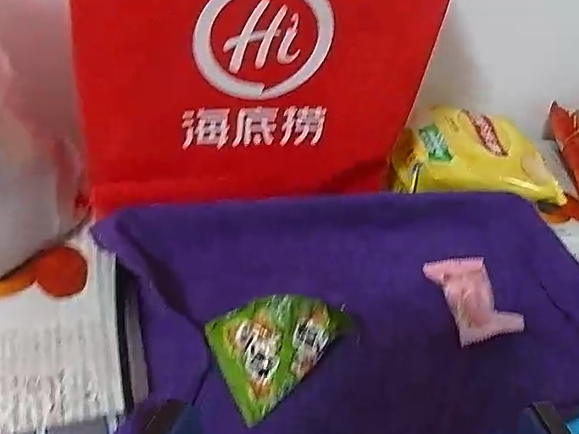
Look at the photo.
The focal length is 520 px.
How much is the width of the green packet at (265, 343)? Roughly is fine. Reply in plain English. It measures about 51 mm.
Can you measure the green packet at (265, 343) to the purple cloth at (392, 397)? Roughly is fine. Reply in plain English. Approximately 86 mm.
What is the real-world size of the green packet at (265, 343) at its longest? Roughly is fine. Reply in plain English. About 83 mm.
